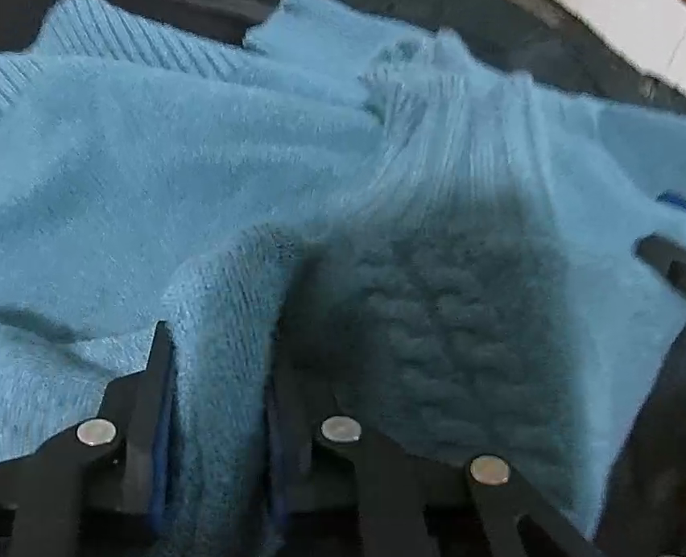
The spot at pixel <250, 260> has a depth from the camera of 11.2 centimeters.
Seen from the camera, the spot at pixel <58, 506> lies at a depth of 5.6 centimeters.
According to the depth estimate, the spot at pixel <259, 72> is 20.5 centimeters from the camera.
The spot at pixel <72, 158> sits 15.7 centimeters from the camera.
